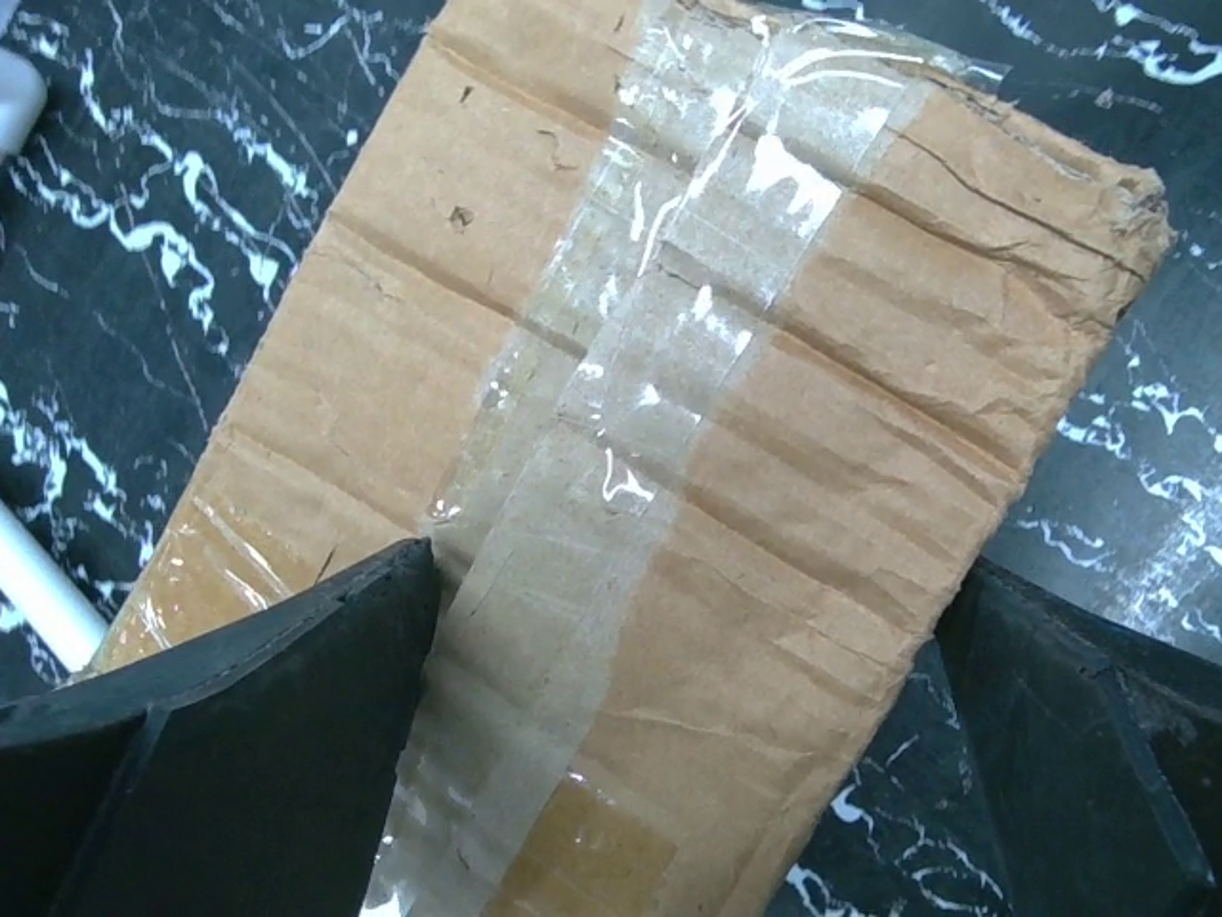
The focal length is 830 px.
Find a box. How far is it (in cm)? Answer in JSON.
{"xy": [715, 285], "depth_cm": 12.6}
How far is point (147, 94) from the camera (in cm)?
44.1
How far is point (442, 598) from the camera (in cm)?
13.7
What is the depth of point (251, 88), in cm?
42.1
